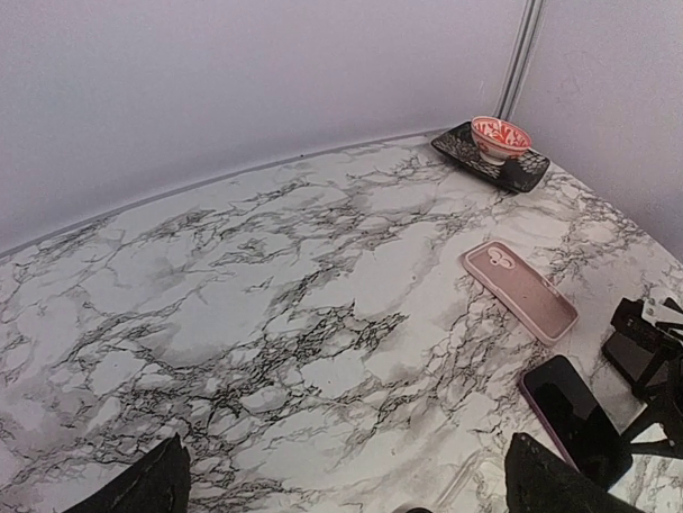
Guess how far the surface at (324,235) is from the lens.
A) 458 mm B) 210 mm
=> A) 458 mm
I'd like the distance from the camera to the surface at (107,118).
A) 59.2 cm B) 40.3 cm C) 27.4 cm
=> B) 40.3 cm
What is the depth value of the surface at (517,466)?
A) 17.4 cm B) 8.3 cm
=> B) 8.3 cm
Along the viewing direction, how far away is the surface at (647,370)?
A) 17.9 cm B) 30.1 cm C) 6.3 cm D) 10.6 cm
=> B) 30.1 cm
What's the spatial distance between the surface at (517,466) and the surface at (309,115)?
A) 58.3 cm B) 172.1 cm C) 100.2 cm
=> A) 58.3 cm
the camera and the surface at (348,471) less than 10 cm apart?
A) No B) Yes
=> A) No
